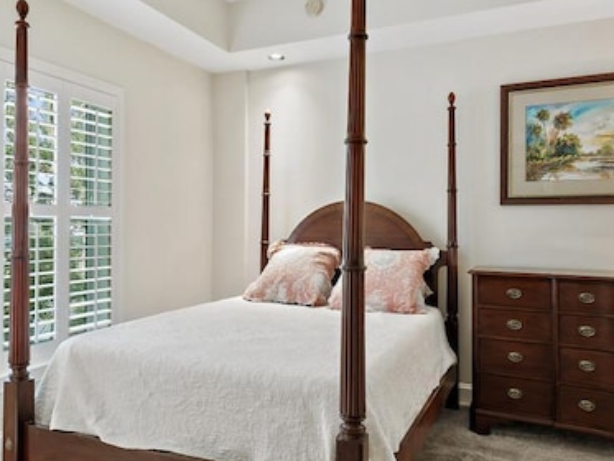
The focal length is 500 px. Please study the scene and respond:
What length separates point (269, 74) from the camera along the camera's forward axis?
13.7ft

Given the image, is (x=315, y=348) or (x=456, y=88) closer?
(x=315, y=348)

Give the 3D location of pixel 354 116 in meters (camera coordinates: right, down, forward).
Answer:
(0.14, -0.33, 1.48)

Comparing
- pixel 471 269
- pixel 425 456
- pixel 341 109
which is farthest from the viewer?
pixel 341 109

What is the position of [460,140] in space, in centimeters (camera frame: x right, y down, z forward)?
(106, -62, 356)

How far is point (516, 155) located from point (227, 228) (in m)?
2.30

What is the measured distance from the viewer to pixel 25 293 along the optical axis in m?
1.95

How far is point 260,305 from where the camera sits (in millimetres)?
3182

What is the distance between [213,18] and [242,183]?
4.20 ft

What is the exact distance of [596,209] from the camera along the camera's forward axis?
10.6 ft

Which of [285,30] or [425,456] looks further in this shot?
[285,30]

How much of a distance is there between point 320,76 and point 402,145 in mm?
879

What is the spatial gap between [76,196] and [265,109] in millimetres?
1766

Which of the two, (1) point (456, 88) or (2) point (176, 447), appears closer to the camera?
(2) point (176, 447)

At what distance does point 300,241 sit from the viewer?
3.86 m

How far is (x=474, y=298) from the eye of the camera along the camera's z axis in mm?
2999

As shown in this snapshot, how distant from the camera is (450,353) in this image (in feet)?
10.3

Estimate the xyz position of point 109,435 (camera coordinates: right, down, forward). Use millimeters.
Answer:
(-736, 761, 1820)

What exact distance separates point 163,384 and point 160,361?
3.5 inches

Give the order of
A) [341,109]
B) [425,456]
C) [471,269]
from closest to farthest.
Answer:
[425,456] < [471,269] < [341,109]

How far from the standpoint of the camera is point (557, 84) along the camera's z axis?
3.28 meters

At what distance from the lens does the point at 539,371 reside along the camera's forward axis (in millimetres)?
2852

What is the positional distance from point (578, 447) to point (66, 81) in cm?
359
